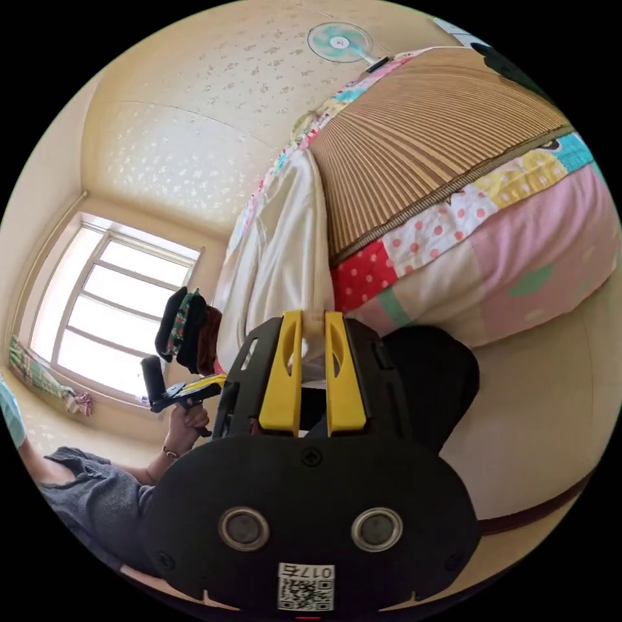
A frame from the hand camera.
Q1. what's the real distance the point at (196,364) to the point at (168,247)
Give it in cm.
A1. 196cm

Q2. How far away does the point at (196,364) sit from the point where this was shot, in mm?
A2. 761mm

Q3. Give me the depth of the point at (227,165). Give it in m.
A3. 1.27m

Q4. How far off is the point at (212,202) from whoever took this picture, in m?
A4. 1.62m

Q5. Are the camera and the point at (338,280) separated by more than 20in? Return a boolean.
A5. false

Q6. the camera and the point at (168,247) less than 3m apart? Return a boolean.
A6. true

